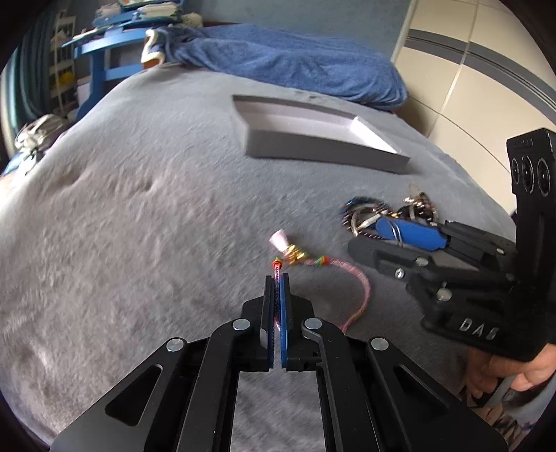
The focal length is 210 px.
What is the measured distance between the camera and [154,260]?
0.127m

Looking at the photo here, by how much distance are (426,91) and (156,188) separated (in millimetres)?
1987

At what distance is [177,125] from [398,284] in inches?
13.88

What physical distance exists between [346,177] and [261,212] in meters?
0.146

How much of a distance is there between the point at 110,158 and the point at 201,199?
0.148 meters

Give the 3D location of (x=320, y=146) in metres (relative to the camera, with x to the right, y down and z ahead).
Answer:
(0.054, -0.107, 0.256)

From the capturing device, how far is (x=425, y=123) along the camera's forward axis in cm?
126.8

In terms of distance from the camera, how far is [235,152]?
249 millimetres

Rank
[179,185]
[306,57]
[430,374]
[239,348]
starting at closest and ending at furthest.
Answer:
[239,348] → [430,374] → [179,185] → [306,57]

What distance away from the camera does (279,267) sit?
14.4cm

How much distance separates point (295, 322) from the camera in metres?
0.084

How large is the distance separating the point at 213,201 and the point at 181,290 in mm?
88

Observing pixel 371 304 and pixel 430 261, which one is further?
pixel 371 304

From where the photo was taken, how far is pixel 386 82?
2.697 ft

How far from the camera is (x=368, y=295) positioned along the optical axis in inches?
5.81

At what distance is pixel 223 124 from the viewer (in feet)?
1.012

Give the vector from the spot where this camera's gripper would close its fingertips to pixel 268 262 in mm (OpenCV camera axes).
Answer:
(-7, -11, 20)

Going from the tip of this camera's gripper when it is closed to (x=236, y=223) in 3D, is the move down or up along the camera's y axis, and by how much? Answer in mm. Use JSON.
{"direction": "up", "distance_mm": 40}

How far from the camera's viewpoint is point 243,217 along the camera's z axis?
176mm

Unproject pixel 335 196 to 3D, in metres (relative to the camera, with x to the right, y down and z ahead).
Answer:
(0.063, -0.037, 0.230)

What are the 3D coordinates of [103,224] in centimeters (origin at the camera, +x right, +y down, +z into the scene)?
(-14.3, -0.4, 13.2)

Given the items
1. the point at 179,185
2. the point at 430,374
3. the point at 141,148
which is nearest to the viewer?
the point at 430,374

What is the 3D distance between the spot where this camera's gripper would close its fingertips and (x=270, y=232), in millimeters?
53

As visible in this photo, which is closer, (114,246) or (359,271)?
(114,246)

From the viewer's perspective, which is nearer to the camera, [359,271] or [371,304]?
[371,304]

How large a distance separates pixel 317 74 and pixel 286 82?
161mm

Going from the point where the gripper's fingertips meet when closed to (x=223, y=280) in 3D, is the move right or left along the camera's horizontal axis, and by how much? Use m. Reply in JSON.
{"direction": "left", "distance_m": 0.035}
